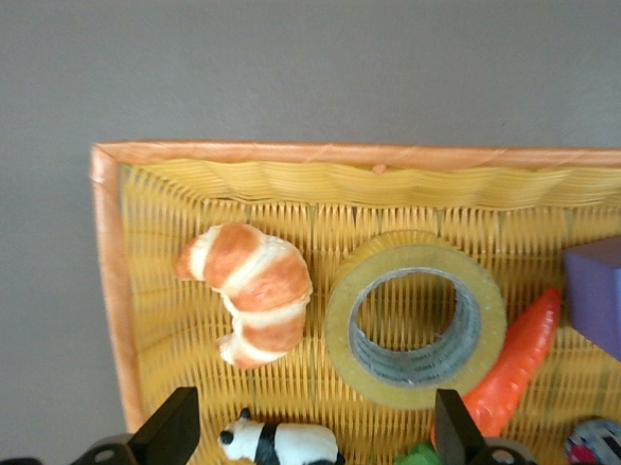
Which way, left or right in the camera view, would the croissant at (258, 272) need to slide to close the horizontal gap with the tape at (404, 380)?
a. left
b. right
b.
If the photo were rotated 90 degrees clockwise, which would be further right: the croissant at (258, 272) or the tape at (404, 380)?
a. the croissant
b. the tape
a.
If the left side of the image is trimmed away right up to the gripper, is the croissant at (258, 272) removed?
a. yes
b. no
a.
If a horizontal line swept up the image from its bottom edge, which would it touch first, the tape at (404, 380) or the croissant at (258, 272)?
a. the tape
b. the croissant
a.
